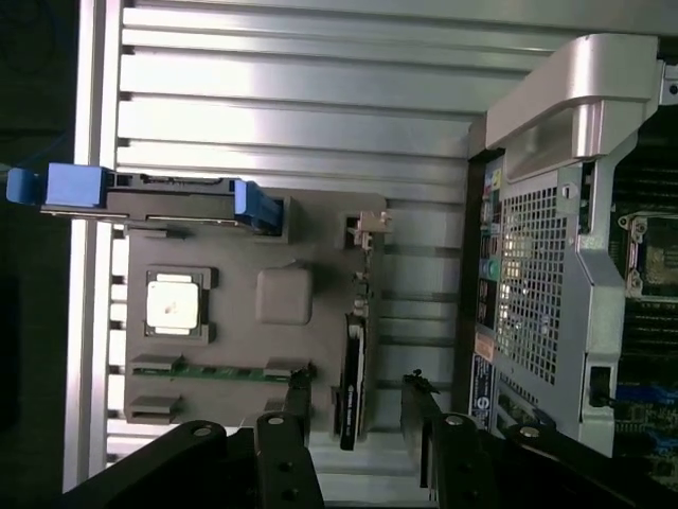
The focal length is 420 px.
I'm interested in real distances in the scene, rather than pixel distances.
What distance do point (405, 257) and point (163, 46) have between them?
28.0 centimetres

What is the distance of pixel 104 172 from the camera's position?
0.676 feet

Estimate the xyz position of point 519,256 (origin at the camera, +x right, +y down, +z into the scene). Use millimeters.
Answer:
(121, -2, 278)

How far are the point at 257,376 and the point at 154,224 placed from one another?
162 mm

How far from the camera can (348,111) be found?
362 millimetres

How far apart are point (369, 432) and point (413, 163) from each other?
24.0cm

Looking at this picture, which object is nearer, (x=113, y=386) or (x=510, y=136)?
(x=510, y=136)

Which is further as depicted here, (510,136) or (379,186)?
(379,186)

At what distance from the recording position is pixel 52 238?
1.254 m

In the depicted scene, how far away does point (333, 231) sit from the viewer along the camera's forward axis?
14.10 inches

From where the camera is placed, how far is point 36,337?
49.56 inches

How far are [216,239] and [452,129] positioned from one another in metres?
0.225

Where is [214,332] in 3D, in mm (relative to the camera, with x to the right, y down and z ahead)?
(-106, 63, 358)

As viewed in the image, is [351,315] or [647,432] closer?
[351,315]

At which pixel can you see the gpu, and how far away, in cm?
(353, 371), 28.7 cm

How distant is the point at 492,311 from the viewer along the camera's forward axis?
12.57 inches

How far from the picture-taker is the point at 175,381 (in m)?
0.358

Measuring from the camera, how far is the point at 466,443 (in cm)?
9.3
